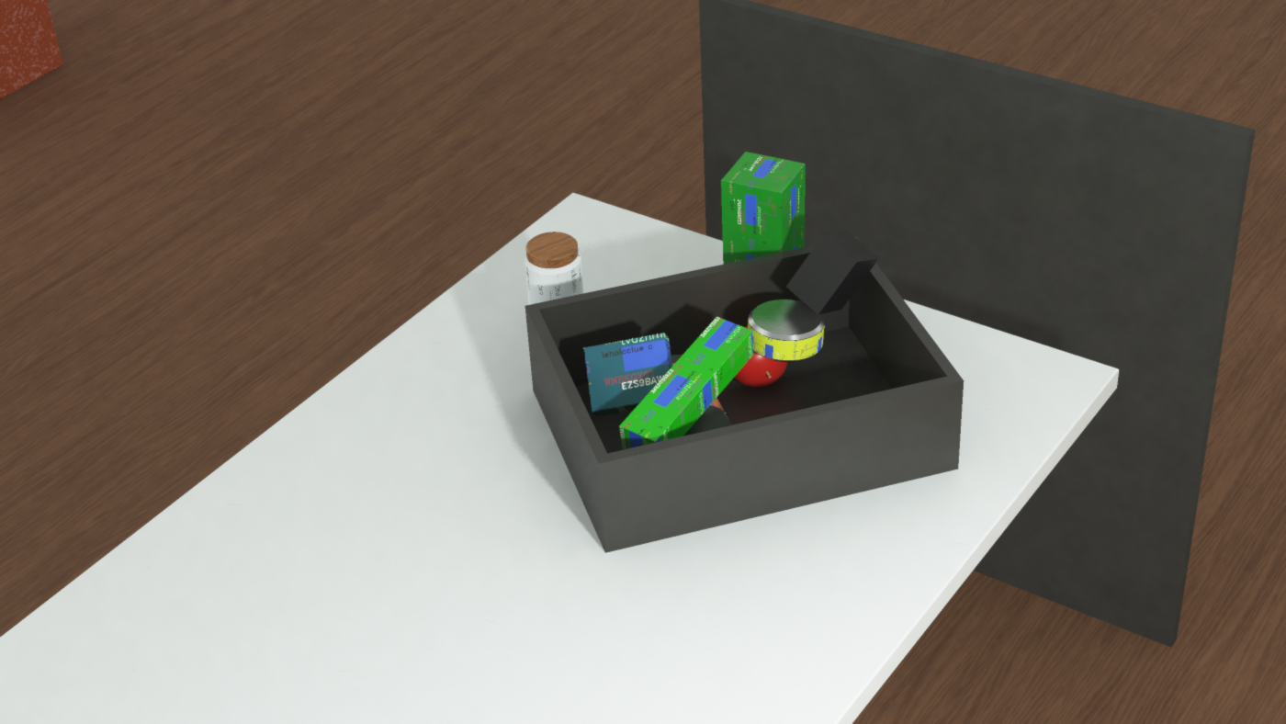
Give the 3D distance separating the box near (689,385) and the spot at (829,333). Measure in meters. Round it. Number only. 0.3
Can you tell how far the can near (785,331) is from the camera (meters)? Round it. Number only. 2.2
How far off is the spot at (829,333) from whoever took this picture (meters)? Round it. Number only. 2.4
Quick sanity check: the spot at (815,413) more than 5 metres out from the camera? No
